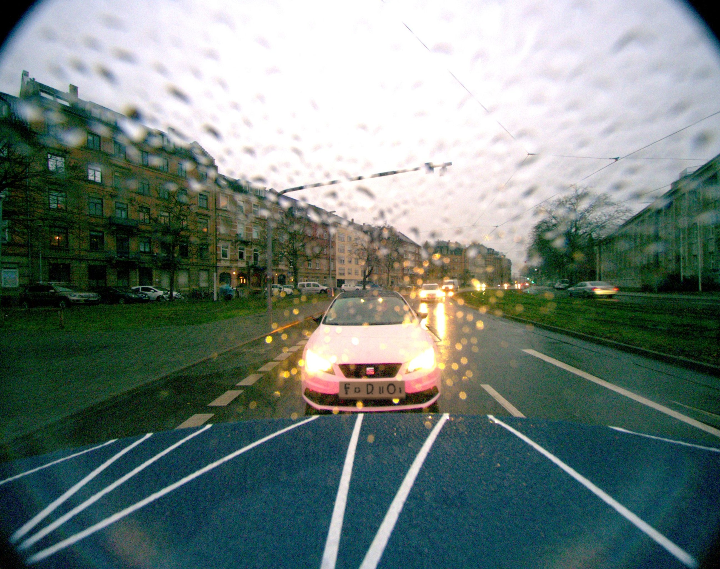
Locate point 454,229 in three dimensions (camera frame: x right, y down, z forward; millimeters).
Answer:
(7496, -4691, 20394)

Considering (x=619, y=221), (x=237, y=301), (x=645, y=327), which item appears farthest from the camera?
(x=619, y=221)

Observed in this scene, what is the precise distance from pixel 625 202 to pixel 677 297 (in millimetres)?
29210

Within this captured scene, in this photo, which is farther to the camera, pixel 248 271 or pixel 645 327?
pixel 248 271

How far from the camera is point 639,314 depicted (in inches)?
442

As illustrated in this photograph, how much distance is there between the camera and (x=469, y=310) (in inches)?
570

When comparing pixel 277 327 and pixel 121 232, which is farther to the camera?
pixel 121 232

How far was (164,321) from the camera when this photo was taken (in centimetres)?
1103

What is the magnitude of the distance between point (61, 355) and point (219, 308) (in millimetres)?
11446

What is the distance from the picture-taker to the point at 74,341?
7386mm

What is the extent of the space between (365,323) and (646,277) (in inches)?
1392

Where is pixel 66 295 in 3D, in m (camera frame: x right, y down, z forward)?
(-18.58, 0.52, 15.95)

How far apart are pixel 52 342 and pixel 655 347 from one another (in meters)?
15.5

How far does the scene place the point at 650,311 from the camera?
40.3 feet

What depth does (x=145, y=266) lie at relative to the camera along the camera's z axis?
29506 millimetres

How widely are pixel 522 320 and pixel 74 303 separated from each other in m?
25.1

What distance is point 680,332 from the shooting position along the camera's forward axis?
7.09 m

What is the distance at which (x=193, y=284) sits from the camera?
33.7m

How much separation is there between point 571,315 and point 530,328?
4.68 meters

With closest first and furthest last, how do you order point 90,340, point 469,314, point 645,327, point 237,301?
point 90,340 → point 645,327 → point 469,314 → point 237,301

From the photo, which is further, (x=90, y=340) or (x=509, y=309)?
(x=509, y=309)

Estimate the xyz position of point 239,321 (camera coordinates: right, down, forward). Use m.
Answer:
(-5.36, 1.51, 11.12)

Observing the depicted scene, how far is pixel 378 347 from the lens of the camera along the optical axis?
322 centimetres
